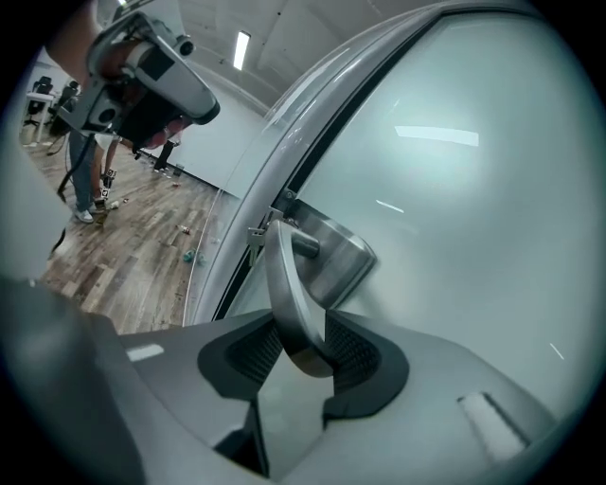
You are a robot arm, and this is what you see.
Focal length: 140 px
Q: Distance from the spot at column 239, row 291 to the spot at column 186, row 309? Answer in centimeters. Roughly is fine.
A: approximately 105 cm
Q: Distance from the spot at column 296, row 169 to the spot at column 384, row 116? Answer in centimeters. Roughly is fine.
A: approximately 14 cm
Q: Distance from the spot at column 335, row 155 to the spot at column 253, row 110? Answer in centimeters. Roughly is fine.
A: approximately 467 cm
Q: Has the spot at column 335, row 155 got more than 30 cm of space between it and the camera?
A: nope
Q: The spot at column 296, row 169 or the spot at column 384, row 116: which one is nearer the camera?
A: the spot at column 384, row 116
